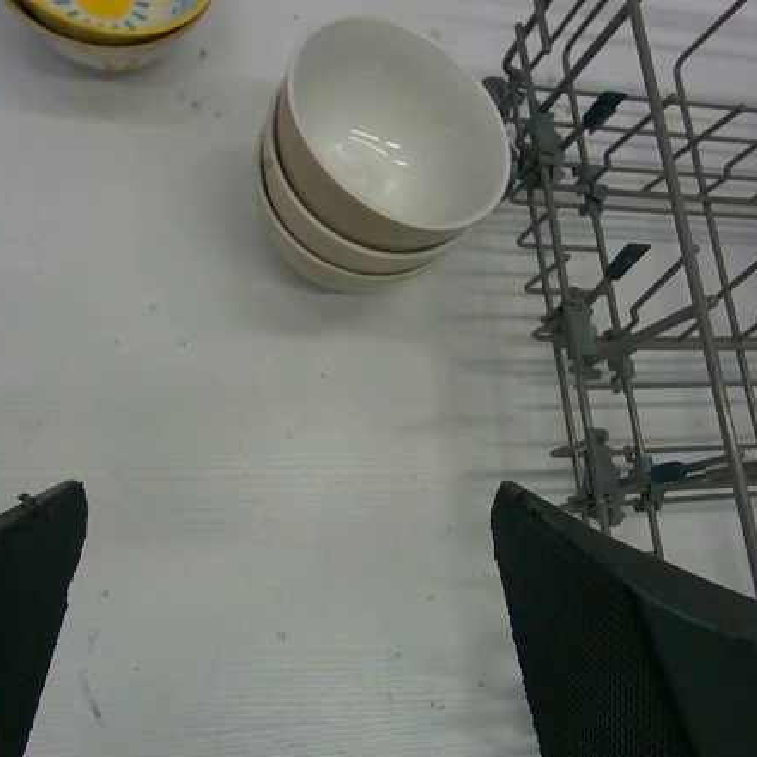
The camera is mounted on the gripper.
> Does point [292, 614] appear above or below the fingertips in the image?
Below
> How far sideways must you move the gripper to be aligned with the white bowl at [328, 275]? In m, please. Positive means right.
+0.015
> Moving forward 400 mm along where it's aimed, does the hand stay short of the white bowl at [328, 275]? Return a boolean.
False
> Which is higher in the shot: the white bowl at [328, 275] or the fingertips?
The white bowl at [328, 275]
